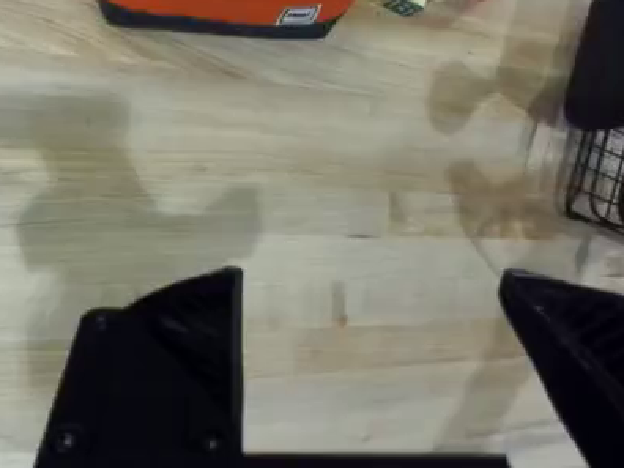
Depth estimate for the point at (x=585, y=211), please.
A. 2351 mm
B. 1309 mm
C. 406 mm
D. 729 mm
D
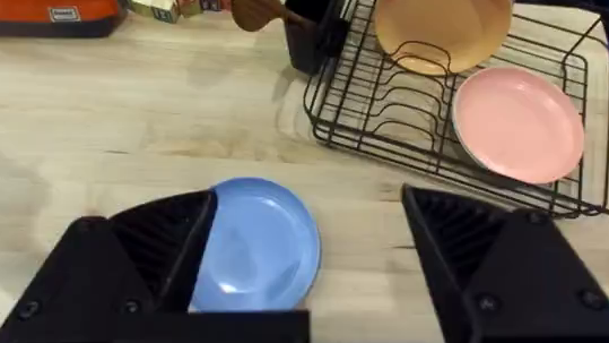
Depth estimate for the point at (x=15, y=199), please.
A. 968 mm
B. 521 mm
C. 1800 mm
B
